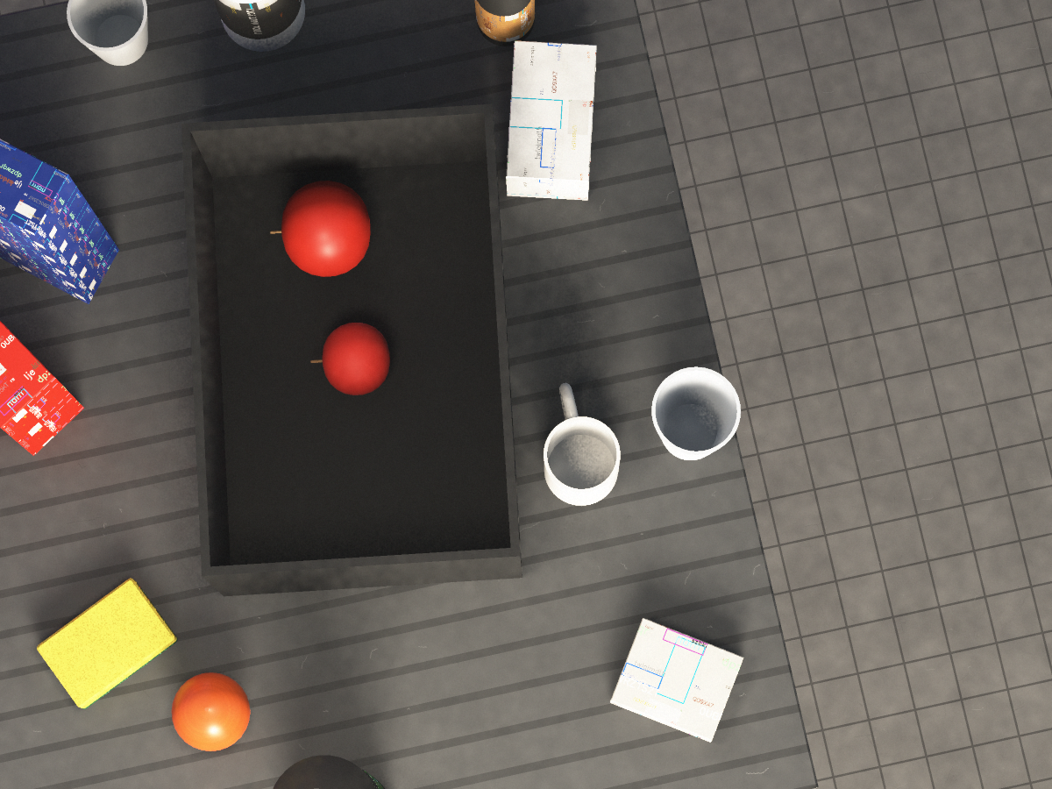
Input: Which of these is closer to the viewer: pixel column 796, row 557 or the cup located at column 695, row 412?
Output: cup located at column 695, row 412
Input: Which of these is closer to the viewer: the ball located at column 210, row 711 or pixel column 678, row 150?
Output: ball located at column 210, row 711
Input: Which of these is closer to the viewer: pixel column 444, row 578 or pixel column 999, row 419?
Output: pixel column 444, row 578
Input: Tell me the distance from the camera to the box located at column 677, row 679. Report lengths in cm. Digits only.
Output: 265
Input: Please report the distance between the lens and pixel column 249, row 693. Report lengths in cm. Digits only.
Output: 268
